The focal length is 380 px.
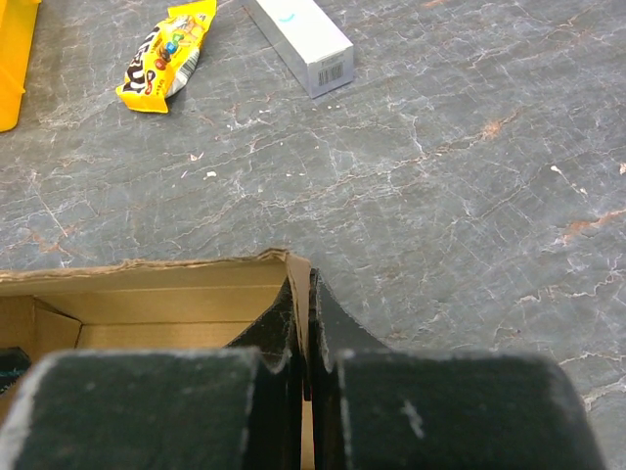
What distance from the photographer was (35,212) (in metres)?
0.313

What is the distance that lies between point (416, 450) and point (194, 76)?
398 millimetres

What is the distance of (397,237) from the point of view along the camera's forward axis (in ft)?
0.893

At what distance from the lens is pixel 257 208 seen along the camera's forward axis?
294 millimetres

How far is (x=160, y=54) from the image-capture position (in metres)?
0.346

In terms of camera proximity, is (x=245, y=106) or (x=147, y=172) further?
(x=245, y=106)

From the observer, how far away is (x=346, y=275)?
263 millimetres

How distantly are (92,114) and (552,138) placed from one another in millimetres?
403

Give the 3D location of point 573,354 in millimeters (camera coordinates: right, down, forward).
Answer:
(157, 72, 227)

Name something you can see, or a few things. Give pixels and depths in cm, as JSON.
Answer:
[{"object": "box", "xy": [146, 294], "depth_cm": 23.0}, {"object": "small grey bar", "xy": [302, 39], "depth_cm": 32.0}, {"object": "yellow candy packet", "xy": [166, 54], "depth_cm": 35.2}]

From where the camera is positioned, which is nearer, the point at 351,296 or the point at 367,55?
the point at 351,296

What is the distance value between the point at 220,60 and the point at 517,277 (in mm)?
327

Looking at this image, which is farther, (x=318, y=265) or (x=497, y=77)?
(x=497, y=77)

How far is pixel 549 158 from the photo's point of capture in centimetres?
29.0

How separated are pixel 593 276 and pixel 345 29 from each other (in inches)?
12.02

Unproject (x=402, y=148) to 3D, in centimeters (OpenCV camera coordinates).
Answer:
(7.3, -7.0, 30.6)

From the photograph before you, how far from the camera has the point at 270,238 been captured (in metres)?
0.281

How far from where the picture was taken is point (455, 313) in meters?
0.244
